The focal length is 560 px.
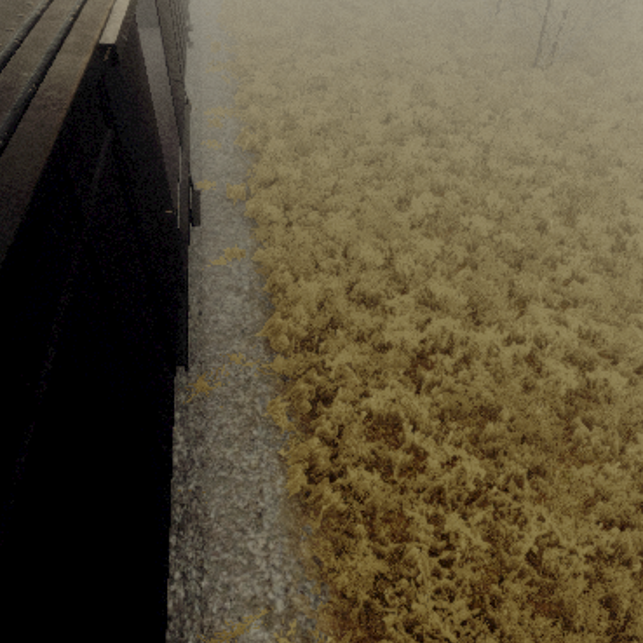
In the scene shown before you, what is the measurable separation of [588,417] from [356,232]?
4947 mm

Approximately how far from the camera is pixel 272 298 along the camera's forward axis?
945 cm

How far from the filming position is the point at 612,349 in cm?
891

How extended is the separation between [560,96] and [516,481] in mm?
11642

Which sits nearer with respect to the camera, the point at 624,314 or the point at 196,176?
the point at 624,314

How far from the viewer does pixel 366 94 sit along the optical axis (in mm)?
15737

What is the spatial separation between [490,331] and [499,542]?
3.05 meters

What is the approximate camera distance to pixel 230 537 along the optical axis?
643 cm

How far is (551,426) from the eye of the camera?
7424 millimetres

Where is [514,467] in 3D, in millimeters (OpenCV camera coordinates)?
(2458, 1834, 7353)

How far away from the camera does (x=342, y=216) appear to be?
11.0 meters

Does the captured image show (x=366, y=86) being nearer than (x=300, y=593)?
No

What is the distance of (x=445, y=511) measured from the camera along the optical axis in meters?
7.23

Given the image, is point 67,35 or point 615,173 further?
point 615,173

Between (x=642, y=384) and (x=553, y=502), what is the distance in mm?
2386

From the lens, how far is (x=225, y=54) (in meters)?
17.8

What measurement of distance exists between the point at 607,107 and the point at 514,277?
26.2 ft

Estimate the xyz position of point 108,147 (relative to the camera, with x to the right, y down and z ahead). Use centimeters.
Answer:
(-155, -128, 393)

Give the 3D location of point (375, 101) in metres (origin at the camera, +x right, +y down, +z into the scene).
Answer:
(1.51, -6.19, 15.23)

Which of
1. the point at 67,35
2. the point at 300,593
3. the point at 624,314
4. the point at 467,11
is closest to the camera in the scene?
the point at 67,35

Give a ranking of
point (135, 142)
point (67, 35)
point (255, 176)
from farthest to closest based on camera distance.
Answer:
point (255, 176), point (135, 142), point (67, 35)

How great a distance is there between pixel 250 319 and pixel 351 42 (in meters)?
14.5

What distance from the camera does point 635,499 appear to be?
683 cm
